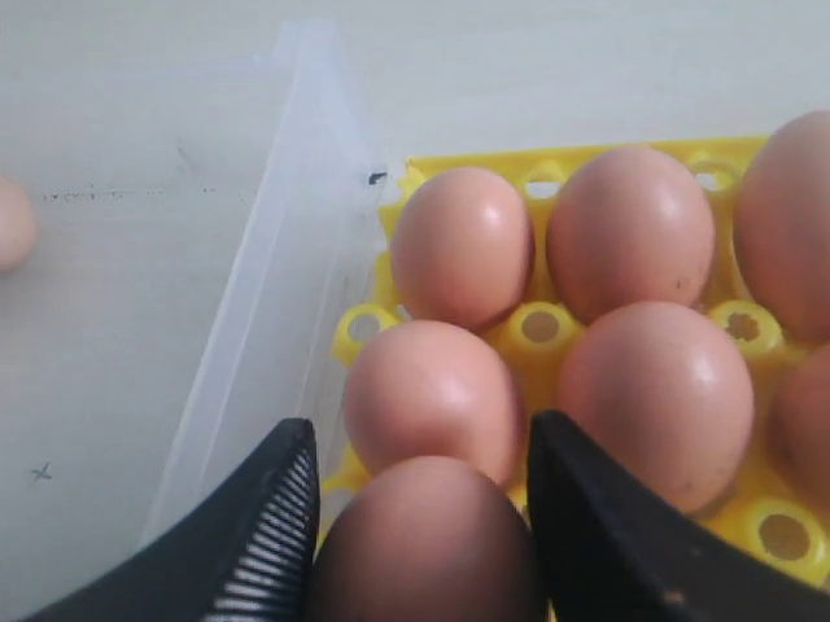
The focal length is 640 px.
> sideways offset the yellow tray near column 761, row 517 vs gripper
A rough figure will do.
Right: 7 centimetres
